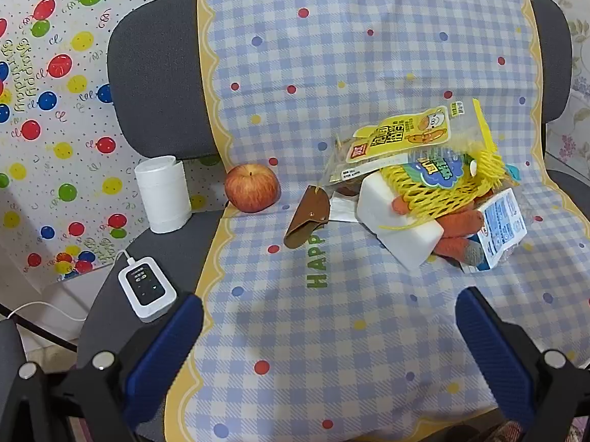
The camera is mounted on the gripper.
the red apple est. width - 8.2 cm
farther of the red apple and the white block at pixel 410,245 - The red apple
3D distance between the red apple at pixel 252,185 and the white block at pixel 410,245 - 24.7 cm
